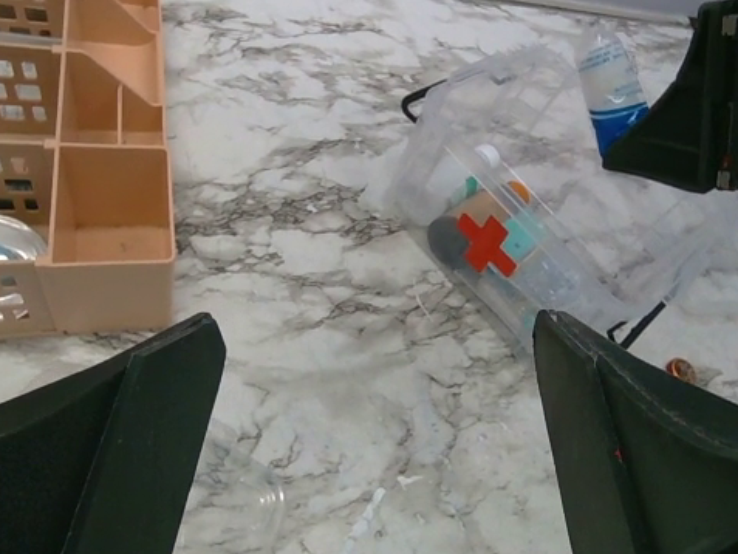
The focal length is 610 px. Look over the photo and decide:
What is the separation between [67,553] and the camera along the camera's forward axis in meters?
0.085

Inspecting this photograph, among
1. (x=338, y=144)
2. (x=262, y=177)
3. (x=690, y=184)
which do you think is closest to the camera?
(x=690, y=184)

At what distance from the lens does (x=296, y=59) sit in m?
0.580

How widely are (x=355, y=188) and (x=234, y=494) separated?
0.262m

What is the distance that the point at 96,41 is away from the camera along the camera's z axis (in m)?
0.485

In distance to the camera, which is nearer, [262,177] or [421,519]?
[421,519]

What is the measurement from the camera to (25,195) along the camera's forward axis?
0.396 metres

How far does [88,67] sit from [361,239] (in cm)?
22.9

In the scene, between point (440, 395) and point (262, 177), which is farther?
point (262, 177)

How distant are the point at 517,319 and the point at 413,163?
146mm

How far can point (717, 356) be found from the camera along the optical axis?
0.540 m

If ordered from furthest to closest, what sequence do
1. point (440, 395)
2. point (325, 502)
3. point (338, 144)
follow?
point (338, 144)
point (440, 395)
point (325, 502)

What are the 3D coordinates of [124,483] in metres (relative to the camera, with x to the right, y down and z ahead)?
(-0.039, 0.033, 0.100)

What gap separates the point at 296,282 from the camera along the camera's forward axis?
0.461 m

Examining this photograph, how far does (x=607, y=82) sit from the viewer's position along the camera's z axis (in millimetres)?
370

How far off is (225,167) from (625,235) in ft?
1.261

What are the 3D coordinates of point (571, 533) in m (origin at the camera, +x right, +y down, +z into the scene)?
(0.040, 0.051, 0.120)

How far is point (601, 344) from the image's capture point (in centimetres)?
11.5

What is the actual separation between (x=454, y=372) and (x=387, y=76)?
1.027ft

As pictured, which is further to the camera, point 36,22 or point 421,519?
point 36,22

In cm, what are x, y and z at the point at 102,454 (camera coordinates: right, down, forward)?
(-3.9, 2.6, 9.3)

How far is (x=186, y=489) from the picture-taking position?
0.423 feet

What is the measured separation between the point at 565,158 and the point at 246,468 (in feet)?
1.436
